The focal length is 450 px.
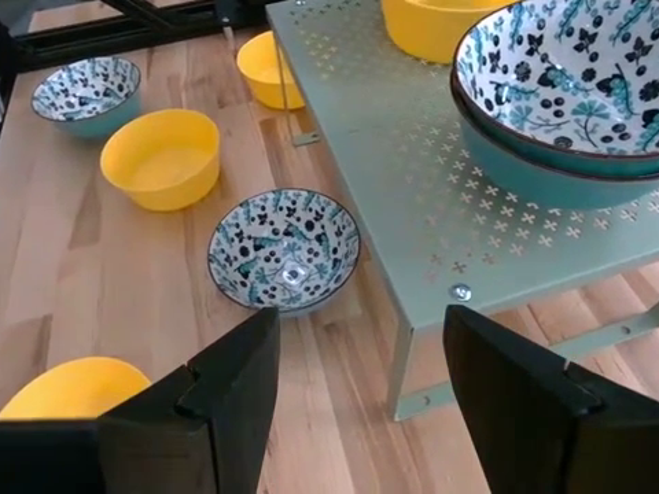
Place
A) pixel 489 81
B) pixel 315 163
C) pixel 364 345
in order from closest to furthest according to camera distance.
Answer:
pixel 489 81, pixel 364 345, pixel 315 163

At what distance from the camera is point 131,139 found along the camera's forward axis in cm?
46.8

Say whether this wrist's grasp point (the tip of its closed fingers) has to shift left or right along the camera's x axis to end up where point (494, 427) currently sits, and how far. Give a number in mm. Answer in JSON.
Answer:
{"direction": "right", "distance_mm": 21}

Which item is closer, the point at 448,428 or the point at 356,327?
the point at 448,428

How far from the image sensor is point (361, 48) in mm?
334

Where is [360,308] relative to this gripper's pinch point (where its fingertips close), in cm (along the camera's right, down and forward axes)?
(1.7, 3.3, 26.9)

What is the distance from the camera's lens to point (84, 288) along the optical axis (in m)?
0.406

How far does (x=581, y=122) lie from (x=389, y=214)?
4.47 inches

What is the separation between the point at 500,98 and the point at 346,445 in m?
0.247

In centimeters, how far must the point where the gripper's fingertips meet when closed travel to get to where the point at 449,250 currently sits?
12.8

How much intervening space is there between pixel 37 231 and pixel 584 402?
514mm

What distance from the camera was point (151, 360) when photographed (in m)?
0.361

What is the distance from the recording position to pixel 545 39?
0.783 ft

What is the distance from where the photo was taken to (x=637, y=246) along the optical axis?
22.1 cm

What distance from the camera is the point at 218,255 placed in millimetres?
360

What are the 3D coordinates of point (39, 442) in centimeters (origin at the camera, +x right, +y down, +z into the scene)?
(-2.3, 1.6, 3.5)

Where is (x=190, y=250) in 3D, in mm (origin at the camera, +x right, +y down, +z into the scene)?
(-133, 3, 424)

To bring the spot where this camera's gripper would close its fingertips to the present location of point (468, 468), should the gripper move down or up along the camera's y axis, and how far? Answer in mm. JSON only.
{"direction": "down", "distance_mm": 132}

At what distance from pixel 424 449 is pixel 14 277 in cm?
39.9

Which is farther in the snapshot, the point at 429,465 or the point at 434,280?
the point at 429,465

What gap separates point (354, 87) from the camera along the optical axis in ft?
1.006

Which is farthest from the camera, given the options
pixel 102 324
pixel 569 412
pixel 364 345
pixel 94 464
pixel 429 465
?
pixel 102 324

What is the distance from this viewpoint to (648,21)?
218 millimetres

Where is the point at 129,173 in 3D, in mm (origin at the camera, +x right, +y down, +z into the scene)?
(-213, -78, 469)

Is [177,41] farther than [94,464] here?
Yes

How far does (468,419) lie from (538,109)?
8.21 inches

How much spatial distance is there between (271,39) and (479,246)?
0.446 m
